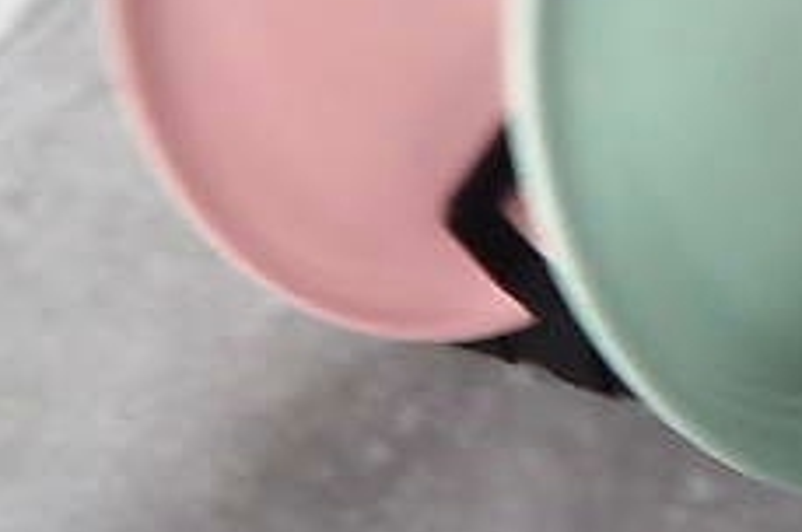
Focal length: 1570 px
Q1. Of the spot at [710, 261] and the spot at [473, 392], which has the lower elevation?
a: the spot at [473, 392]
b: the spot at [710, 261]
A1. a

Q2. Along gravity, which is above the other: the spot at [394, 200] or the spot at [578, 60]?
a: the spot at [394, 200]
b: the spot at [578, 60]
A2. b

